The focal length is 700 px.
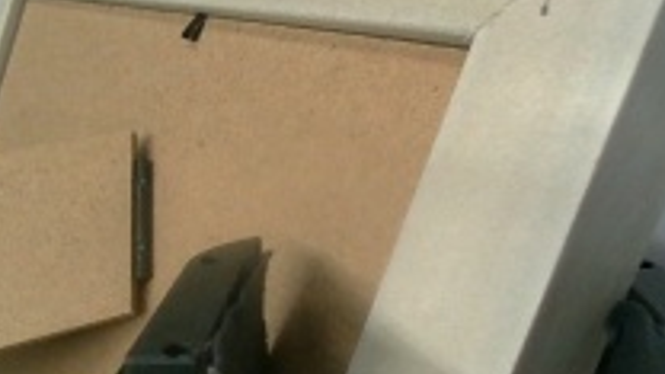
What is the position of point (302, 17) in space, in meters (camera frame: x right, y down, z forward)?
(-0.005, -0.030, 0.128)

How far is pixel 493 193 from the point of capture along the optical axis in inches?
2.81

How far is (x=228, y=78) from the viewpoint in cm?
14.9

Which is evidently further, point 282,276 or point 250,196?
point 250,196

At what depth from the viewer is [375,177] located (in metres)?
0.094

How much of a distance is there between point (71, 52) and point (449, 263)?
173 millimetres

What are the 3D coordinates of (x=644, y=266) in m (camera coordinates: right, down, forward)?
(0.038, 0.010, 0.083)

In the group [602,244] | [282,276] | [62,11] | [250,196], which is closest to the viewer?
[602,244]

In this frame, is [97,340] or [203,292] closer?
[203,292]

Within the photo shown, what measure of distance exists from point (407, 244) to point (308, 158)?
0.034m

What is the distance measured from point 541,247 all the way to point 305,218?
44mm

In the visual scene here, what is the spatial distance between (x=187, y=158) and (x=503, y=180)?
0.097 metres

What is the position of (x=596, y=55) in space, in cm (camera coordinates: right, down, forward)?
(3.0, -1.5, 8.1)

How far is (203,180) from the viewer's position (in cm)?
14.8

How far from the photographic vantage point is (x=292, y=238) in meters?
0.104

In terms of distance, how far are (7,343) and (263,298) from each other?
0.089 m

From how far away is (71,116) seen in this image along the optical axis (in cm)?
20.4

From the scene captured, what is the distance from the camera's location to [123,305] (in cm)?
15.5

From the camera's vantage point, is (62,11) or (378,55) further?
(62,11)

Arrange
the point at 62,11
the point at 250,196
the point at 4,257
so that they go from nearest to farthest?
the point at 250,196
the point at 4,257
the point at 62,11

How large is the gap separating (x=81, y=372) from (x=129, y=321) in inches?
0.91

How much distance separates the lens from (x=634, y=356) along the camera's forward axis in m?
0.072

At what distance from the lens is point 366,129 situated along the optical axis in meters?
0.099
